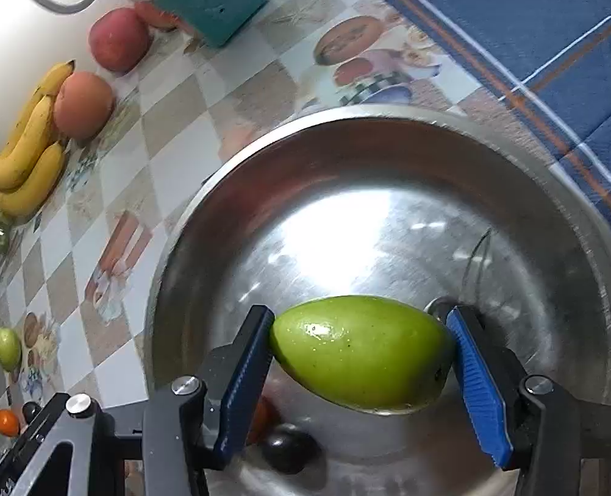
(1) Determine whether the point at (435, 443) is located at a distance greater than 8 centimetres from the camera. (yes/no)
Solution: yes
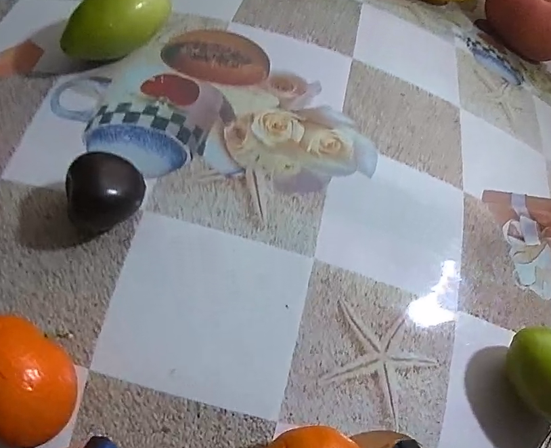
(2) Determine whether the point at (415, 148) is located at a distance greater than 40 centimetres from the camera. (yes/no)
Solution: no
